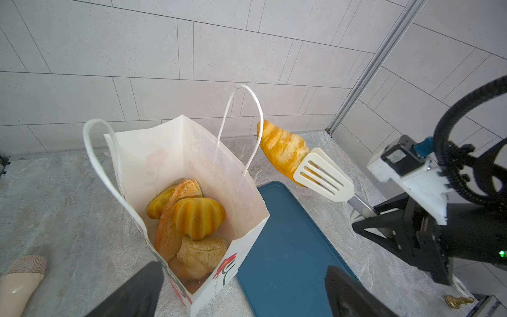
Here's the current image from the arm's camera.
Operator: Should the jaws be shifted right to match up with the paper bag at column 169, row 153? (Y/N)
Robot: N
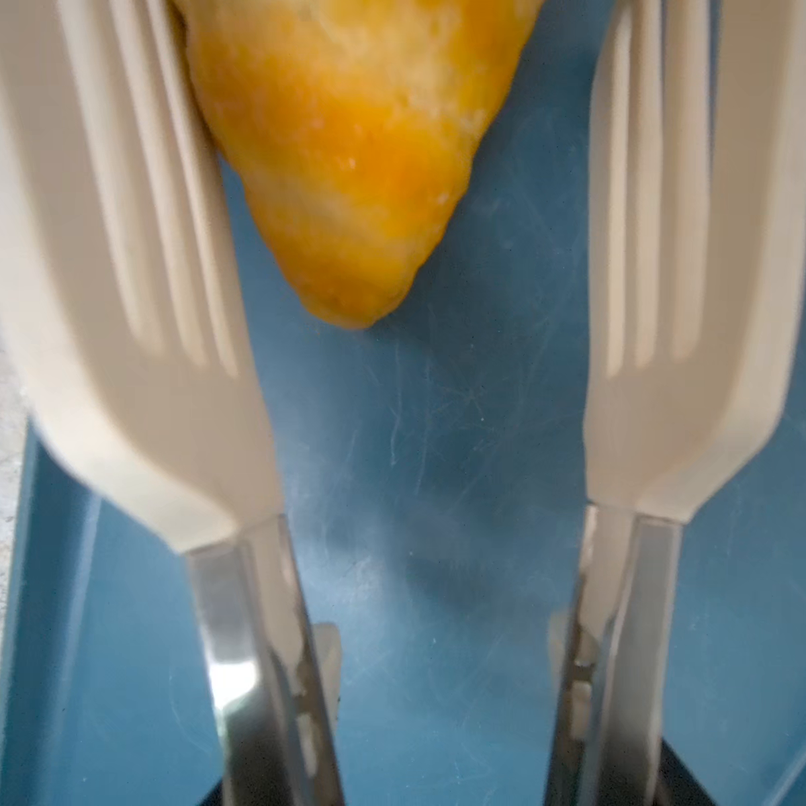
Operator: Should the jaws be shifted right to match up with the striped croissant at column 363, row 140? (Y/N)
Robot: N
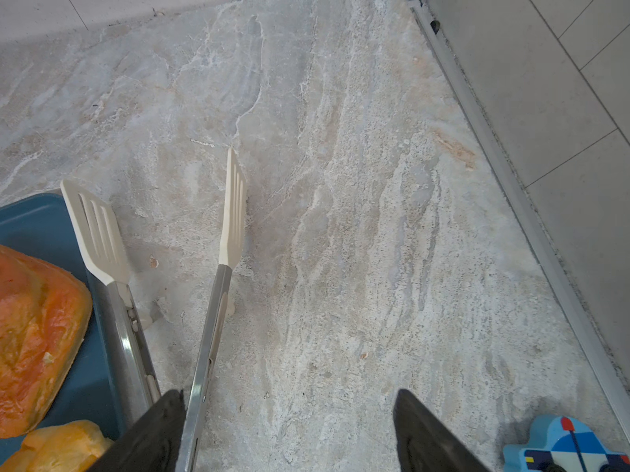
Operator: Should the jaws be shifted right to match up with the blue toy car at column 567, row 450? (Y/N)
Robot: Y
